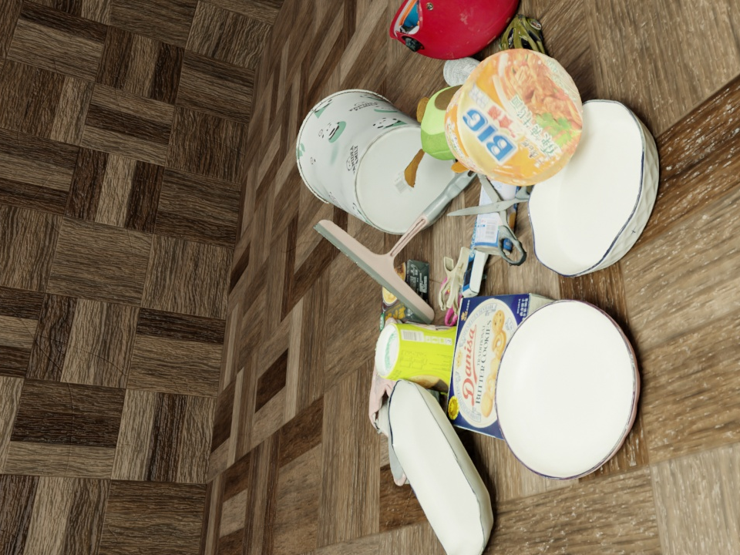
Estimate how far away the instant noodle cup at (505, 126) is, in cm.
83.6
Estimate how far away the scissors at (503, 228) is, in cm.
95.0
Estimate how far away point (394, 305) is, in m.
1.221
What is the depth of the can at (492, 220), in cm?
99.2
